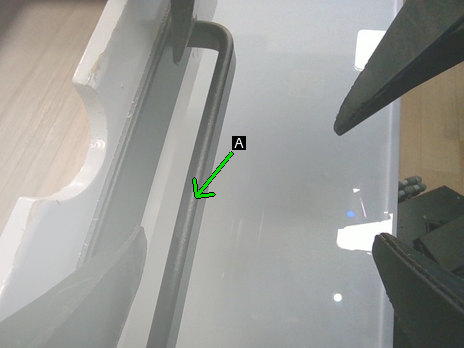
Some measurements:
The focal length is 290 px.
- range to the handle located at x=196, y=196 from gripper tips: 1.1 in
